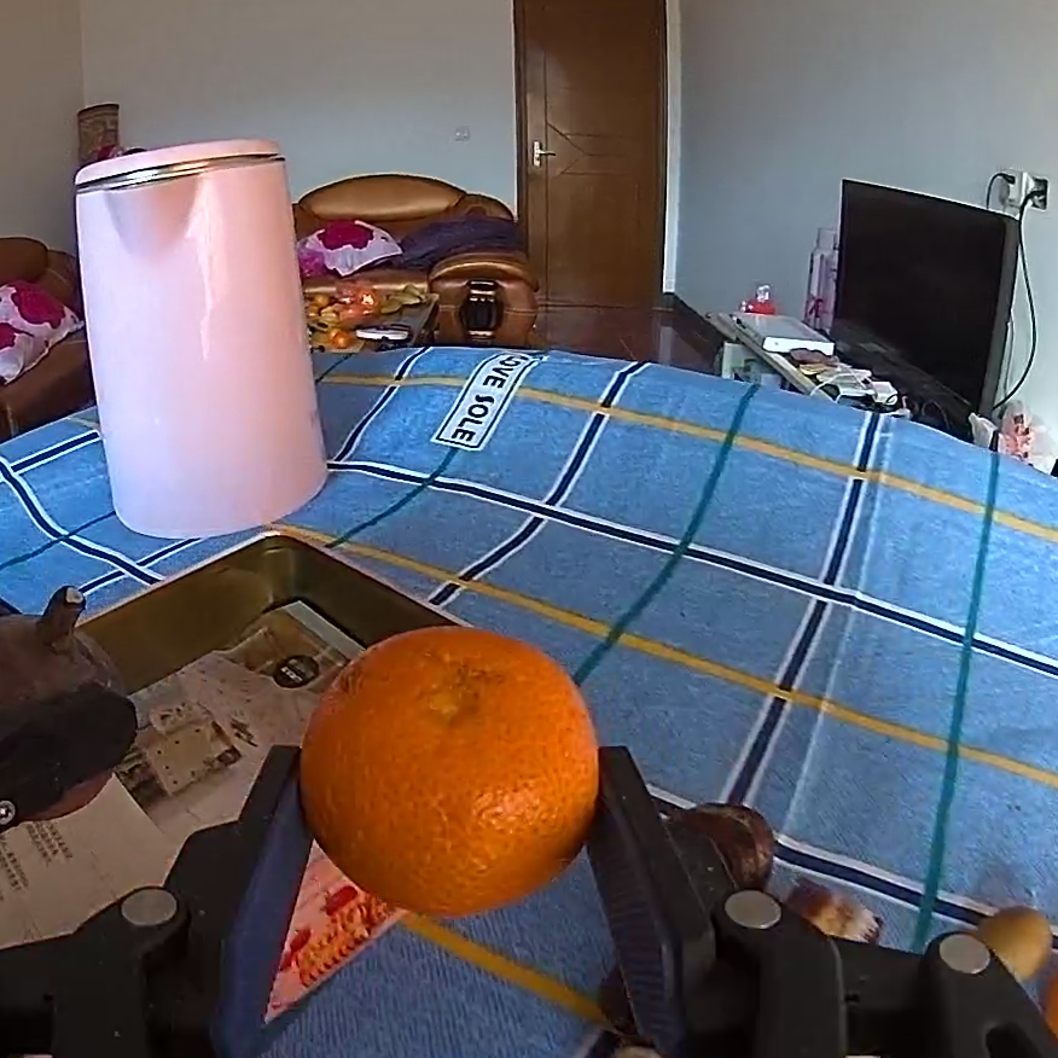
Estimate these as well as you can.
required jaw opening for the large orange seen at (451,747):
4 centimetres
